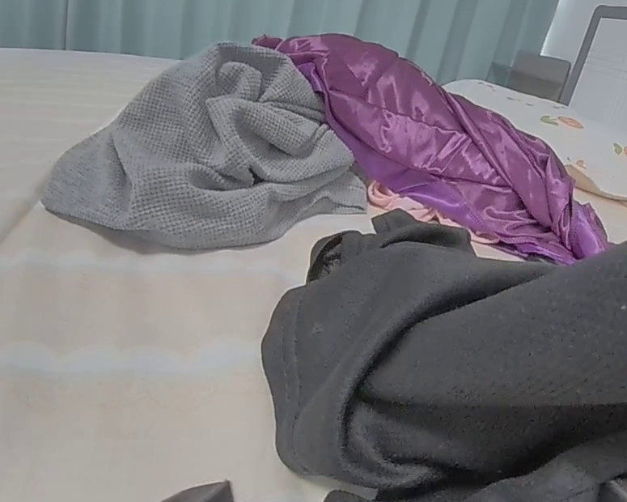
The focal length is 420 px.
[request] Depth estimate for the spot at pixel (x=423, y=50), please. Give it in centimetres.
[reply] 142.3 cm.
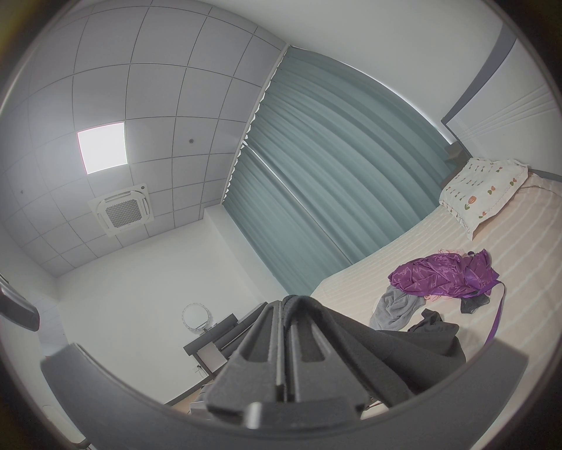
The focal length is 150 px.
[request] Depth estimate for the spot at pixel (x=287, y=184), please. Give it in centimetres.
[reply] 212.4 cm.
